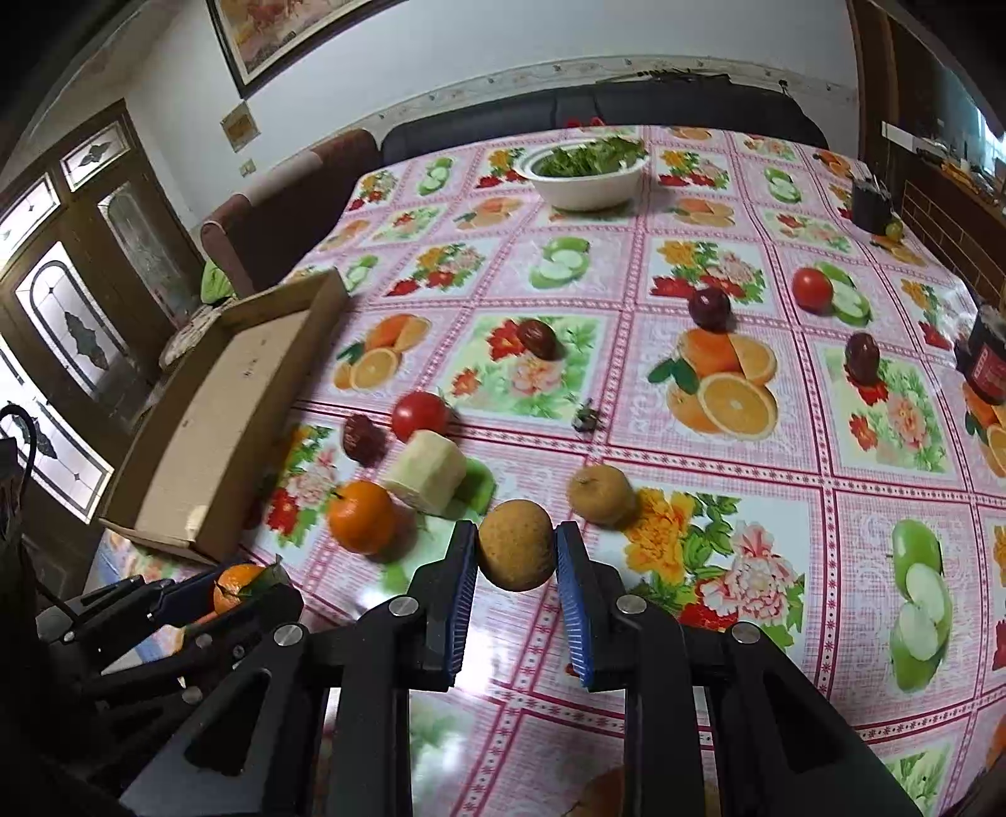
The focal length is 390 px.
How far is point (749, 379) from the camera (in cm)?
19.3
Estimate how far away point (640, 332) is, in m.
0.236
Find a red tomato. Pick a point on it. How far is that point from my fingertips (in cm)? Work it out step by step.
Where the fingertips would meet: at (516, 539), depth: about 12.9 cm
Red tomato: at (420, 410), depth: about 20.2 cm
Ahead = object depth - fingertip depth = 20.2 - 12.9 = 7.3 cm
Right of the fingertips: about -5.0 cm
Down from the fingertips: about -4.9 cm
Total distance = sqrt(ahead^2 + right^2 + down^2) = sqrt(7.3^2 + (-5.0)^2 + (-4.9)^2) = 10.1 cm
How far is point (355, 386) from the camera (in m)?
0.270
